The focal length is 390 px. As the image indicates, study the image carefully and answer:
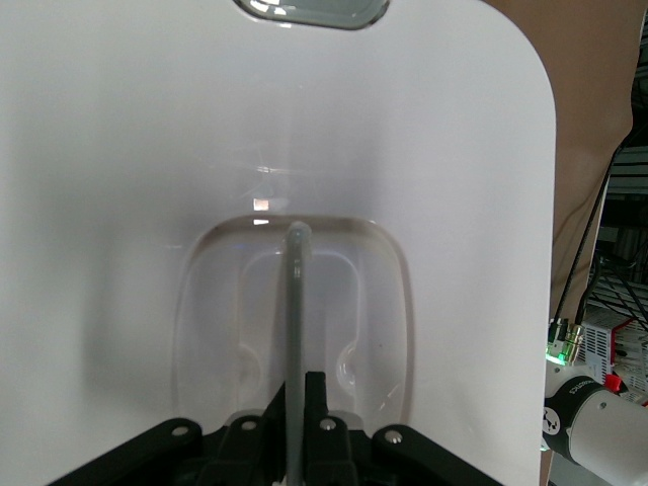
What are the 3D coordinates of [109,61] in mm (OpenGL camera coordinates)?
(-100, 85, -178)

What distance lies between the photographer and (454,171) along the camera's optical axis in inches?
9.10

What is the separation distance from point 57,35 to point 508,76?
230mm

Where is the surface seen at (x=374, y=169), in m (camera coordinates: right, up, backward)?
(0.026, 0.044, -0.220)

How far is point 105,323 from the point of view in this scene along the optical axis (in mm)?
189

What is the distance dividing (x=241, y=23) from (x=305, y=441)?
0.628 feet

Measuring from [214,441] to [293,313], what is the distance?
6.2 cm

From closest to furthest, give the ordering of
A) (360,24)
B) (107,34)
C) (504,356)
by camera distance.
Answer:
(107,34) → (360,24) → (504,356)

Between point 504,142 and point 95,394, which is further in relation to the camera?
point 504,142

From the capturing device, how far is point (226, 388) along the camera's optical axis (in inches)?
7.80

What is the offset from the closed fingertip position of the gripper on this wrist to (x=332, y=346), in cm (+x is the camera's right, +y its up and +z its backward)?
(1.3, 0.7, -5.4)

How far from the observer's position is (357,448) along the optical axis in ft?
0.37

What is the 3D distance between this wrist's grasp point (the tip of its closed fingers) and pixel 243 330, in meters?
0.05

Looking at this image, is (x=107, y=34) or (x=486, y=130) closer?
(x=107, y=34)

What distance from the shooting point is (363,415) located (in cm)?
22.8

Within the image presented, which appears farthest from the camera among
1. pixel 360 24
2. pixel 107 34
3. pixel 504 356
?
pixel 504 356

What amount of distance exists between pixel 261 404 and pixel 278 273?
0.07 metres

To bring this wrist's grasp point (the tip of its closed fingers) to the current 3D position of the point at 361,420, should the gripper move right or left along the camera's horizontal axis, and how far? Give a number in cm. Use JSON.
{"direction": "right", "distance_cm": 3.0}

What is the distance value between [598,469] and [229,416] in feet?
1.78

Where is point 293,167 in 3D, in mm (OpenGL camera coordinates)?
(-18, 43, -209)

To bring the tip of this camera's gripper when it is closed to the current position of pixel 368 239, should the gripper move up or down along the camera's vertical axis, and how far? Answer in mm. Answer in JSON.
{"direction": "up", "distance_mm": 67}

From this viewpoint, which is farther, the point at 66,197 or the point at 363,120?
the point at 363,120

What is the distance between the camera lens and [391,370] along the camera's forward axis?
23.0 cm

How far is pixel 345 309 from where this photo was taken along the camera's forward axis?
8.72 inches

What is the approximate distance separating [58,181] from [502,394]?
0.27 m

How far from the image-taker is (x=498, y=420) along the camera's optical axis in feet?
0.81

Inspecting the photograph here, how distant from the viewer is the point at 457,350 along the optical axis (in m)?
0.24
